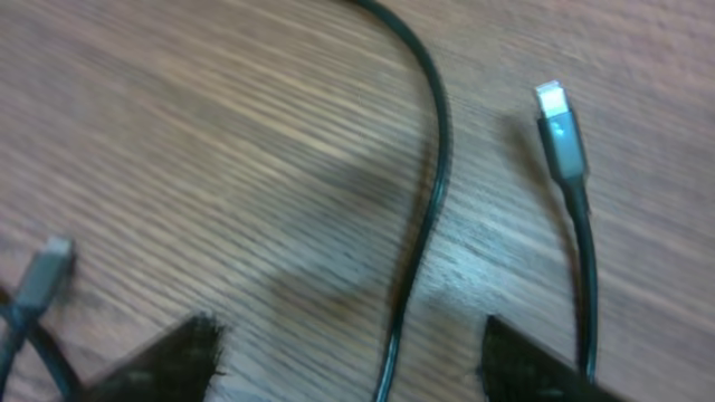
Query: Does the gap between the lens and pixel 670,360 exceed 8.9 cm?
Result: Yes.
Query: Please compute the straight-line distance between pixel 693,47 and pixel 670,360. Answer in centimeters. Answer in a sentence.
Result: The 3D distance between pixel 693,47 and pixel 670,360 comes to 12.0 cm.
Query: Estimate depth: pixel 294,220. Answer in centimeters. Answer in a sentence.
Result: Pixel 294,220 is at a depth of 14.4 cm.
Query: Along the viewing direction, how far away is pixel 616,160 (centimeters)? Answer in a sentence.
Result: In camera coordinates, pixel 616,160 has a depth of 13.8 cm.
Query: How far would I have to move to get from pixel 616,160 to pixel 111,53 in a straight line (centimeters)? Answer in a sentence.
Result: The real-world distance between pixel 616,160 and pixel 111,53 is approximately 21.7 cm.
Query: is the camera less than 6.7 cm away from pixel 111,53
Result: No.
